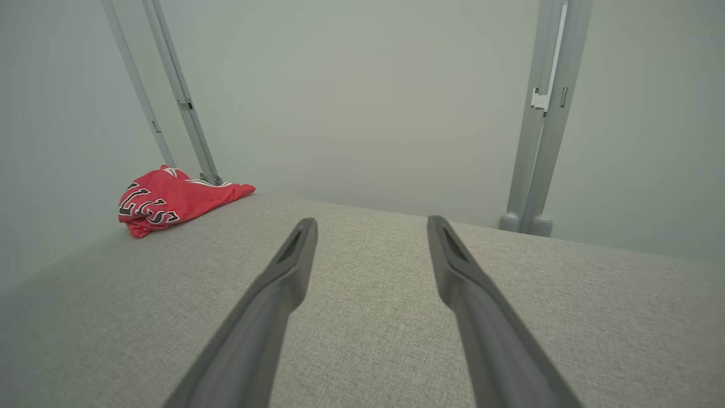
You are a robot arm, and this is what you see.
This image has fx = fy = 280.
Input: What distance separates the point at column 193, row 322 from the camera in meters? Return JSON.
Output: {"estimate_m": 0.258}
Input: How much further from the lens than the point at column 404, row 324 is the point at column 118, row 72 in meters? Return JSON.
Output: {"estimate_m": 0.504}
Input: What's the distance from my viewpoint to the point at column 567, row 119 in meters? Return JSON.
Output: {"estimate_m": 0.504}
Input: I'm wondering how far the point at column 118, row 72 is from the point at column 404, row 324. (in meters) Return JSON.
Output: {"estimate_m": 0.979}
